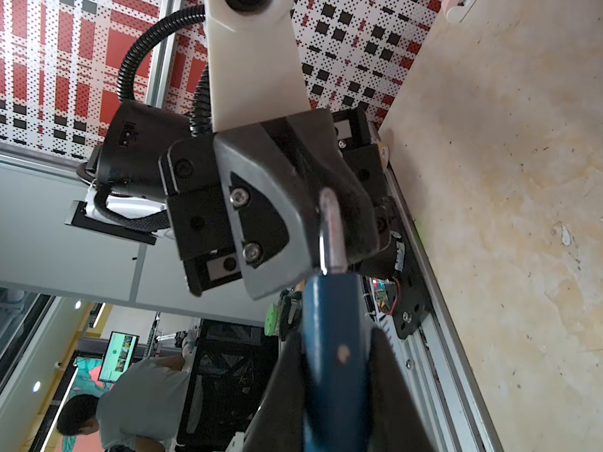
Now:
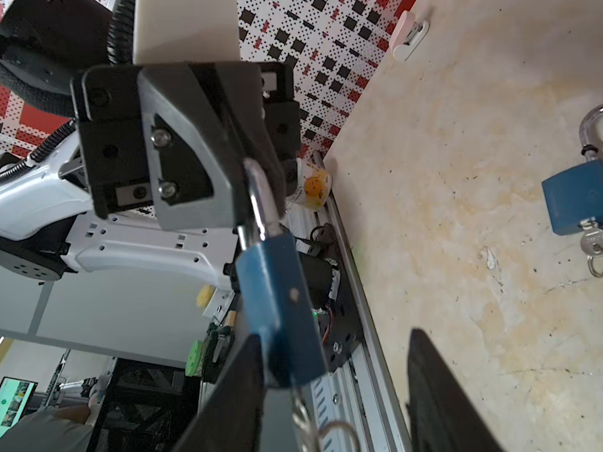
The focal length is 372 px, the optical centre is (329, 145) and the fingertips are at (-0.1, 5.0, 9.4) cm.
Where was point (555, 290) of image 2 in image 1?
out of view
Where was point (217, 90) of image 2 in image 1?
[290, 138]
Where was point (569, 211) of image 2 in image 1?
out of view
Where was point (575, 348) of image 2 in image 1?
out of view
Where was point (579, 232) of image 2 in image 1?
out of view
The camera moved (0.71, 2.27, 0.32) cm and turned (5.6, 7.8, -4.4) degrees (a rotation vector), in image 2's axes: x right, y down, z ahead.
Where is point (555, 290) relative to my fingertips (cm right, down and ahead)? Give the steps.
Same point in image 1: out of view, so can't triangulate
Depth by eye ≈ 26.7 cm
Right of the camera ≈ 16.2 cm
Down from the camera ≈ 9.8 cm
From the fingertips = (right, down, depth) - fingertips = (16.2, 9.8, 26.7) - (-0.1, 5.0, 9.4) = (16.3, 4.8, 17.3) cm
Would closing now pinch that exact spot? no
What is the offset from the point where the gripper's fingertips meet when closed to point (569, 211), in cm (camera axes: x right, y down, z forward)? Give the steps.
Same point in image 1: out of view, so can't triangulate
Depth by eye ≈ 26.2 cm
Right of the camera ≈ 16.9 cm
Down from the camera ≈ 4.4 cm
From the fingertips = (right, down, depth) - fingertips = (16.9, 4.4, 26.2) - (-0.1, 5.0, 9.4) = (17.0, -0.6, 16.8) cm
Would closing now pinch that exact spot? no
